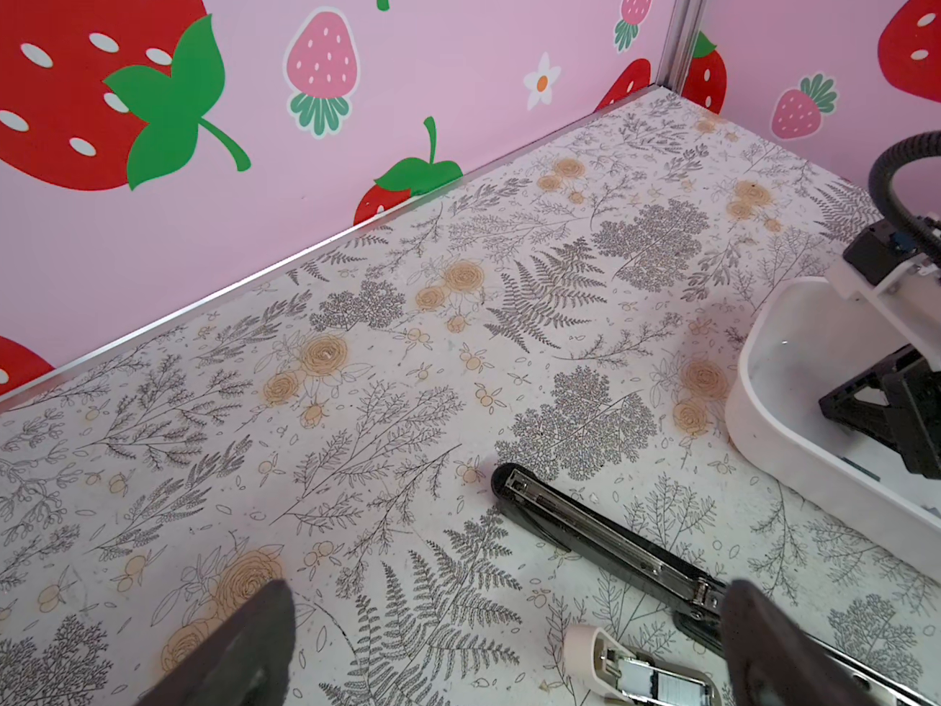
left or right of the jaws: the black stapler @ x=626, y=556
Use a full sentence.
Horizontally, the black stapler @ x=626, y=556 is offset from the gripper to the right.
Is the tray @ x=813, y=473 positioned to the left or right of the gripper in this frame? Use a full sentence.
For alignment with the tray @ x=813, y=473, the direction of travel is right.
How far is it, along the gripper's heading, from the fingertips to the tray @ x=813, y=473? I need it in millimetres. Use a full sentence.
To be level with the tray @ x=813, y=473, the gripper must still advance 182 millimetres.
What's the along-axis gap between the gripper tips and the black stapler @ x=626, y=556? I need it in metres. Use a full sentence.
The gripper's remaining advance to be level with the black stapler @ x=626, y=556 is 0.147 metres.
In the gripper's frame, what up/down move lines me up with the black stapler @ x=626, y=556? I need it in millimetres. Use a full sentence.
In the end effector's frame, the vertical correction needed to align with the black stapler @ x=626, y=556 is 167 millimetres down.
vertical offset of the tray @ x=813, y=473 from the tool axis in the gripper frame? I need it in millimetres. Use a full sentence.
The up/down move of the end effector in its own frame that lines it up with the tray @ x=813, y=473 is 137 millimetres down.
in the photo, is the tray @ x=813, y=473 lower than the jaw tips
No.
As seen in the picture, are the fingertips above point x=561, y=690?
Yes.
